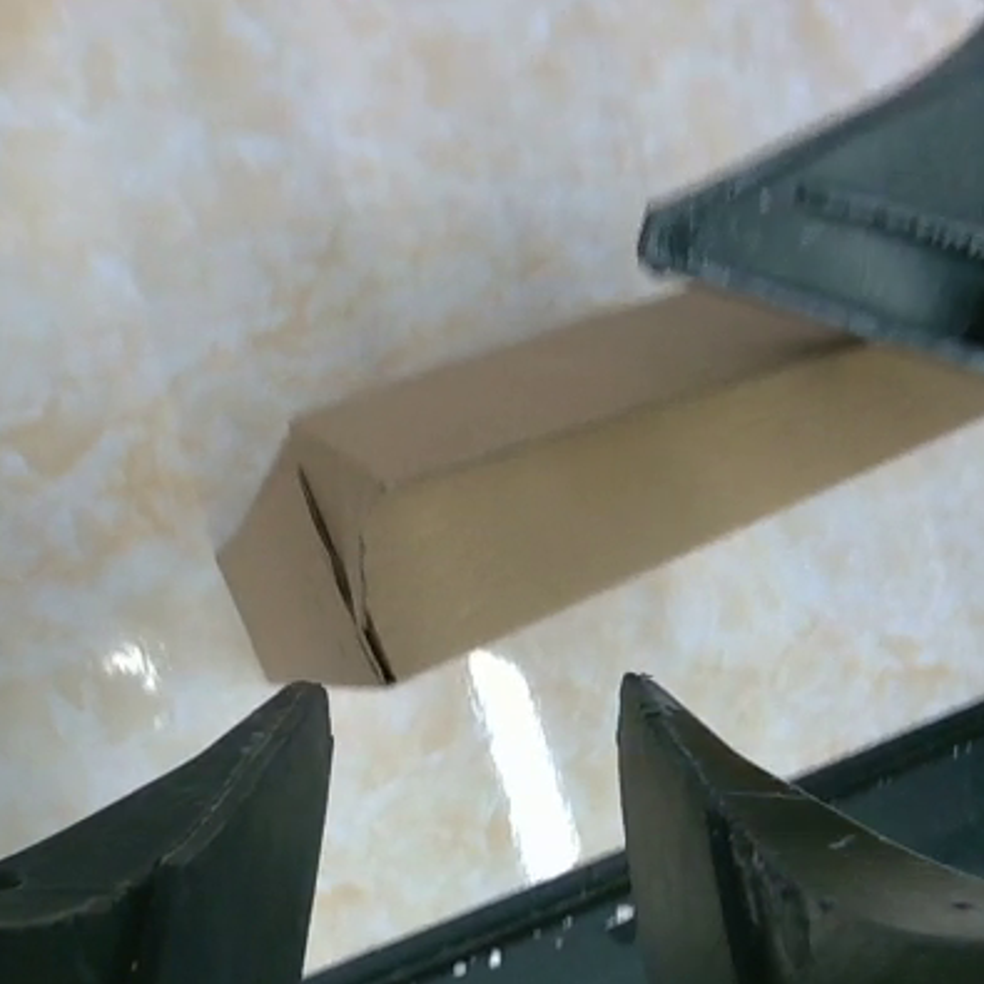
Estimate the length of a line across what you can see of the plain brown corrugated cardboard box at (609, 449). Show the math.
Actual span ≈ 7.5 cm
Opposite edges: (560, 330), (657, 565)
Span in the image = √((657 - 560)² + (565 - 330)²) = 254 px
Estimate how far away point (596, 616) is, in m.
0.473
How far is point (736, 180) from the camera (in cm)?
20.8
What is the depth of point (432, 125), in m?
0.472
